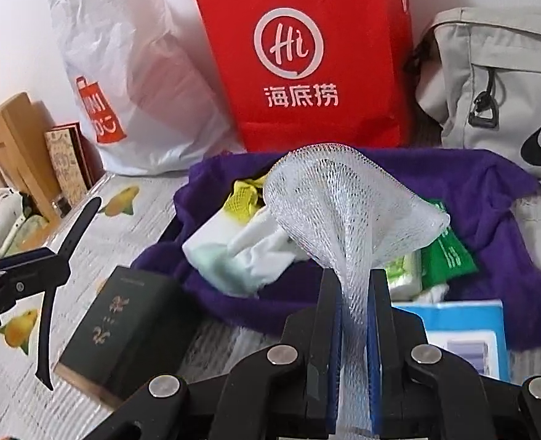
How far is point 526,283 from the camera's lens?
230 millimetres

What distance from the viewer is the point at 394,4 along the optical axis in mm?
334

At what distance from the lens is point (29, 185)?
95.7 cm

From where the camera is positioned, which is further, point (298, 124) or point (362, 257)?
point (298, 124)

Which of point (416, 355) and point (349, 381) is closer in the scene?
point (416, 355)

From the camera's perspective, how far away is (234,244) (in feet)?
0.98

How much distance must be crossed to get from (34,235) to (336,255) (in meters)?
1.12

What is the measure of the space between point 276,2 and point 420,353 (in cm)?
38.2

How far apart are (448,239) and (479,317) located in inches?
4.13

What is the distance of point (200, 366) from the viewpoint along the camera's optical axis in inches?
12.00

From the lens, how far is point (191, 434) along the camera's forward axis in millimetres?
70

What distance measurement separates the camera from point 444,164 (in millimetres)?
364

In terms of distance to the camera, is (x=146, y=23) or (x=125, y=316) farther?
(x=146, y=23)

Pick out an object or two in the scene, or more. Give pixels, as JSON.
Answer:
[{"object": "white mesh net", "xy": [346, 195]}]

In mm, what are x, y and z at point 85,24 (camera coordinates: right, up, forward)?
(-249, 231, 393)

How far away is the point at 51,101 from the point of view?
2.796 feet

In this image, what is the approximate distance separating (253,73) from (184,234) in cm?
20.5

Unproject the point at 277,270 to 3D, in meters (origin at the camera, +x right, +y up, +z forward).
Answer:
(0.005, -0.037, 0.278)
